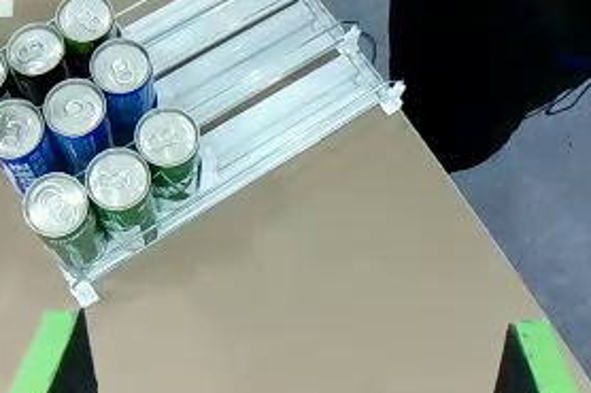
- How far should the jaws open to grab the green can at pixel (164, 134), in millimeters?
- 44 mm
